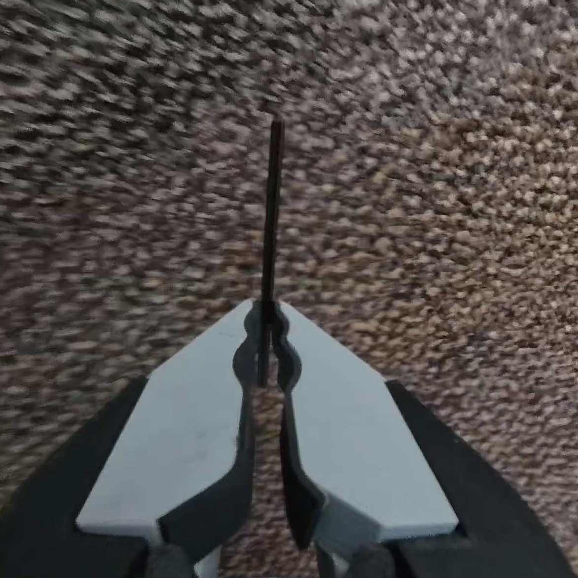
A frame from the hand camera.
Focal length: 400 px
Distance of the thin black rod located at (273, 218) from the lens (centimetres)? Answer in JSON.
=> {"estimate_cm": 13.7}
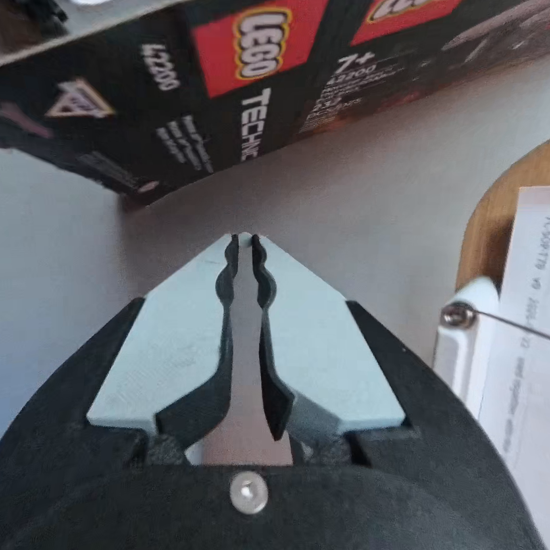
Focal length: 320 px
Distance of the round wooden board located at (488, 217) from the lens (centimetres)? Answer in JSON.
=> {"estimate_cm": 14.5}
